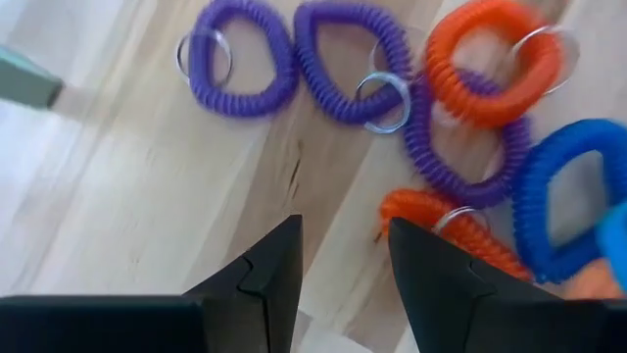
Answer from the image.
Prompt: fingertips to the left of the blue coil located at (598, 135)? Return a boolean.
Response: true

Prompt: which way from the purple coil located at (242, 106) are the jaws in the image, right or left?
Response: right

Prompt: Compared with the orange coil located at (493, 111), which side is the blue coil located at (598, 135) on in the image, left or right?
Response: right

